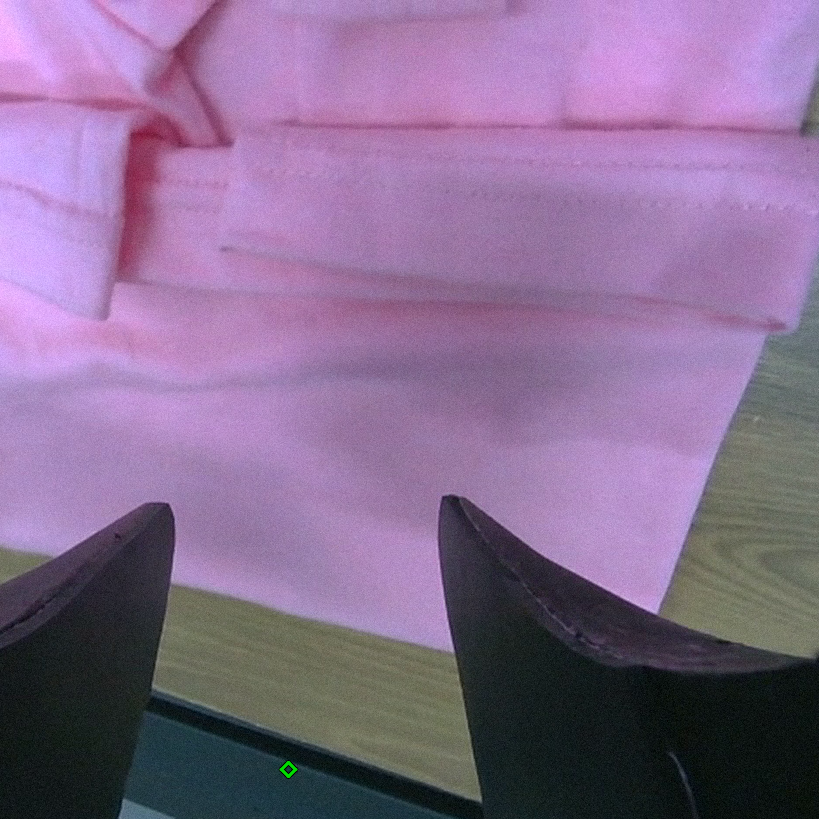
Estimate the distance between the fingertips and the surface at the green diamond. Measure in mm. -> 261 mm
